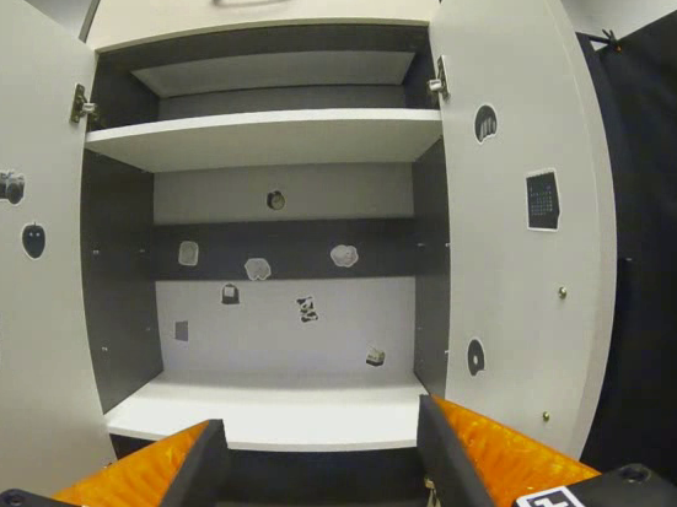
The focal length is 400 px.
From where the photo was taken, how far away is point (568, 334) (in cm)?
15.6

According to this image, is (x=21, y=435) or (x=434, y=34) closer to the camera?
(x=21, y=435)

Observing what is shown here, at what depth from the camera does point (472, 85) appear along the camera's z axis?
0.25 meters

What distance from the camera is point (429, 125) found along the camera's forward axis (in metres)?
0.35

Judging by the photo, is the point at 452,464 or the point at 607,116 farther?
the point at 607,116

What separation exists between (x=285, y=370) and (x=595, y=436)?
2.345 feet

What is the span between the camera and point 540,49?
0.500 feet

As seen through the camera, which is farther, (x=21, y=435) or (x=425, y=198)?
(x=425, y=198)

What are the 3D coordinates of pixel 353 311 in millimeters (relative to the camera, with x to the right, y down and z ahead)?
(21, 91, 538)

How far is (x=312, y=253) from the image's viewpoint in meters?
0.53

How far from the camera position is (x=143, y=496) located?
3.01 inches

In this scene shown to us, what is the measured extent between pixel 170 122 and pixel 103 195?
131 millimetres

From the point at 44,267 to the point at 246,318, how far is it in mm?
299

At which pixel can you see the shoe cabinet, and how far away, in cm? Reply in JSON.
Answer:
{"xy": [270, 138], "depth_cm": 38.0}

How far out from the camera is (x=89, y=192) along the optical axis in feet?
1.12

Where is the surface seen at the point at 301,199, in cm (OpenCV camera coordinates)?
(-4.9, -8.3, 52.2)

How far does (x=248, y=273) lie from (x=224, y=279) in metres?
0.04

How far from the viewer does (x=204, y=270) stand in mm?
513
